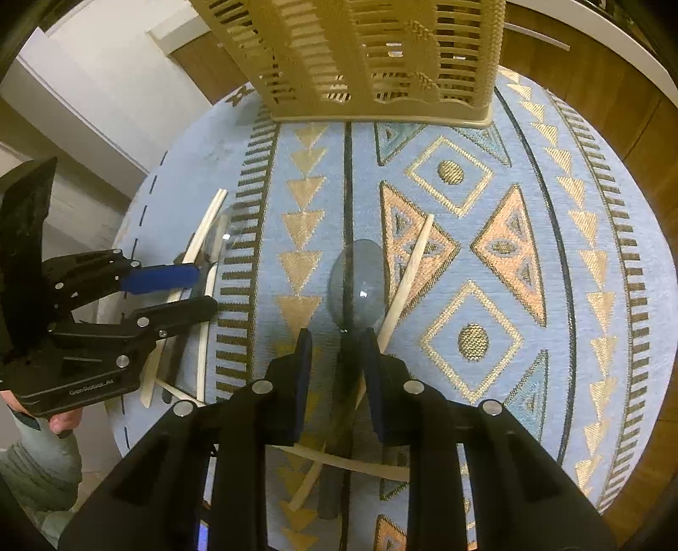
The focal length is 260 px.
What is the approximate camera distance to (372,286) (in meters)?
0.139

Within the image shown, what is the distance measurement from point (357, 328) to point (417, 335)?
0.104 feet

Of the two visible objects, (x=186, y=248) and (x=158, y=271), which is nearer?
(x=158, y=271)

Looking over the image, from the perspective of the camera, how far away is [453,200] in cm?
13.8

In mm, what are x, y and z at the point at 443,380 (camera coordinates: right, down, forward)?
(53, 52, 117)

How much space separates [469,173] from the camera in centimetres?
13.9

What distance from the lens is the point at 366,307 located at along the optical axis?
0.450 feet

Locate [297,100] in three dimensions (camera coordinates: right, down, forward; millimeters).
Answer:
(-31, -136, 167)

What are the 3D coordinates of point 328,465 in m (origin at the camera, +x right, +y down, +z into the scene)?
(-0.005, 0.106, 0.119)

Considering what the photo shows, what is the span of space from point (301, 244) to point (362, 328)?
0.063 m

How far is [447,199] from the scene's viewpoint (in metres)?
0.139

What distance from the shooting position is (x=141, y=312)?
0.369ft

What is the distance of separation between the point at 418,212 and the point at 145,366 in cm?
24.2

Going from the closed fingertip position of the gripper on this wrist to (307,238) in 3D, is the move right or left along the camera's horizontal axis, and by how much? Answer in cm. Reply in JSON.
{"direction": "left", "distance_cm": 1.9}

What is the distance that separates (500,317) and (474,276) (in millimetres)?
26

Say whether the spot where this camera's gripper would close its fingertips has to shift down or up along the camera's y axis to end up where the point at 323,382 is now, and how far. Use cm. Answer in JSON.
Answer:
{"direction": "down", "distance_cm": 2.1}

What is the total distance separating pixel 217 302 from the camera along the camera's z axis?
16.4cm

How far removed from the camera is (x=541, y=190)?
0.123m

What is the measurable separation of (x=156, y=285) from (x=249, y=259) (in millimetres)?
72

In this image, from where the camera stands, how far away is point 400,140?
0.158m

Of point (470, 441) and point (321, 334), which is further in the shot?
point (321, 334)

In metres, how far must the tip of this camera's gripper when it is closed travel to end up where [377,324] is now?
0.023

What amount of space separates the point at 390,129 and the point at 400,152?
0.025 m

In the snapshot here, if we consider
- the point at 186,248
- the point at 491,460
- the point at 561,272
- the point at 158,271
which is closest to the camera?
the point at 491,460

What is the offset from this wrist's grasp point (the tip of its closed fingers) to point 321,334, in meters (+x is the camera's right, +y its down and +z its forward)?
(-0.010, -0.005, 0.011)

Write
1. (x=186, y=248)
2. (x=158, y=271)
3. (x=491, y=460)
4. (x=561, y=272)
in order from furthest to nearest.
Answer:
1. (x=186, y=248)
2. (x=158, y=271)
3. (x=561, y=272)
4. (x=491, y=460)

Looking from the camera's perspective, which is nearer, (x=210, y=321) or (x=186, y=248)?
(x=210, y=321)
